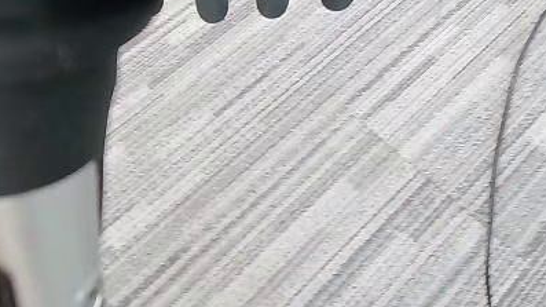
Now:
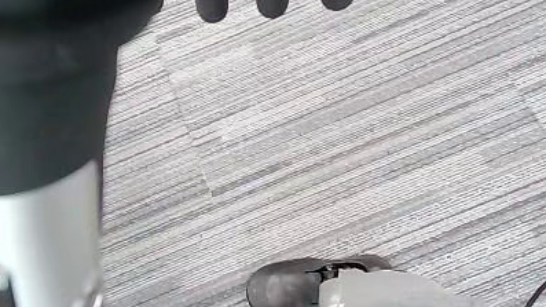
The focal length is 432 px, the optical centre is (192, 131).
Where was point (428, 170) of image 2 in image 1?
[308, 218]
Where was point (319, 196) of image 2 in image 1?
[222, 275]
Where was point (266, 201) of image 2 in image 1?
[175, 297]
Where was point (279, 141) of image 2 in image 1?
[173, 228]
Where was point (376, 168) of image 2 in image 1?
[264, 231]
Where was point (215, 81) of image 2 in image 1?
hidden
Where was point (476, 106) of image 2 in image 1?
[329, 149]
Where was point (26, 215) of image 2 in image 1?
on the gripper
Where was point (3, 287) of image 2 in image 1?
on the gripper
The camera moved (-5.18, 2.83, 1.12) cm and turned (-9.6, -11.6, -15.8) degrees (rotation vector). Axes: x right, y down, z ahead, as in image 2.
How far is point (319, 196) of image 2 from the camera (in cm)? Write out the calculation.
Same point in image 1: (222, 275)
Lens distortion: small
Corrected for the turn = (222, 275) rotated by (9.6, 11.6, 15.8) degrees = (278, 216)
Shift in x = 278 - 319 = -41 px
Pixels from centre = 278 - 192 = 86 px
Depth = (focal length * move right - pixels from centre * move ahead) / shift = (432 * (-5.18) - 86 * 1.12) / (-41) = (-2237.76 - 96.32) / (-41) = -2334.08 / (-41) = 56.9 cm
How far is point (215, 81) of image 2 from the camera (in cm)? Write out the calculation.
Same point in image 1: hidden, so can't triangulate
Estimated depth ~ 62.8 cm
